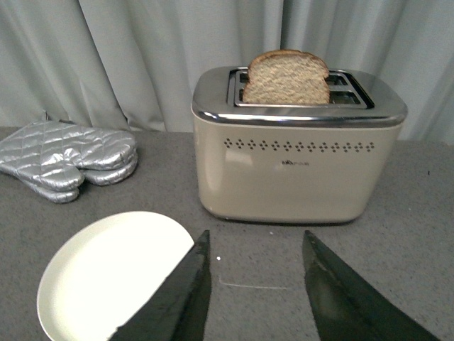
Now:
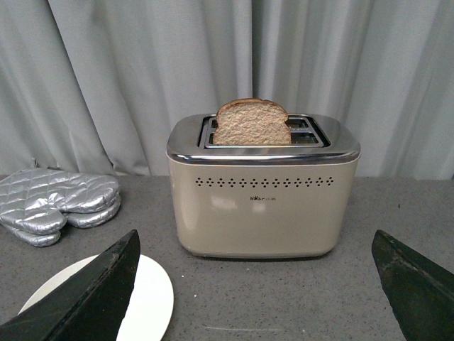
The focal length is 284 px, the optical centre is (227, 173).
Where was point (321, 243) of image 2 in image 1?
[350, 210]
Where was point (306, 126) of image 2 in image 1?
[344, 83]
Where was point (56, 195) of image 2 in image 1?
[71, 150]
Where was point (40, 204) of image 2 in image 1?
[55, 159]
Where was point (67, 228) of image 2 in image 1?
[85, 185]
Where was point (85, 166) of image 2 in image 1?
[98, 120]
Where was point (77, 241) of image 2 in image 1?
[96, 199]
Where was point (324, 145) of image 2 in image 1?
[367, 106]
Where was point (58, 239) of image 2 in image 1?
[77, 196]
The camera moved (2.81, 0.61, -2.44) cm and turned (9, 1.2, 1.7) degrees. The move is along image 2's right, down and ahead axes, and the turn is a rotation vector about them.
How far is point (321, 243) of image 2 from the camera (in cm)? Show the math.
In image 1: (350, 210)
Lens distortion: small
Without the rotation = (350, 210) rotated by (-9, -1.2, -1.7) degrees = (349, 252)
Parallax in x = 349 - 321 = 28 px
Pixels from centre = 349 - 227 = 122 px
Depth = (focal length * move right - pixels from centre * move ahead) / parallax = (284 * 2.81 - 122 * (-2.44)) / 28 = (798.04 - (-297.68)) / 28 = 1095.72 / 28 = 39.1 cm
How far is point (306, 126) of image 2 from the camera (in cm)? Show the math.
In image 1: (344, 83)
Lens distortion: small
Without the rotation = (344, 83) rotated by (-9, -1.2, -1.7) degrees = (331, 128)
Parallax in x = 331 - 306 = 25 px
Pixels from centre = 331 - 227 = 104 px
Depth = (focal length * move right - pixels from centre * move ahead) / parallax = (284 * 2.81 - 104 * (-2.44)) / 25 = (798.04 - (-253.76)) / 25 = 1051.8 / 25 = 42.1 cm
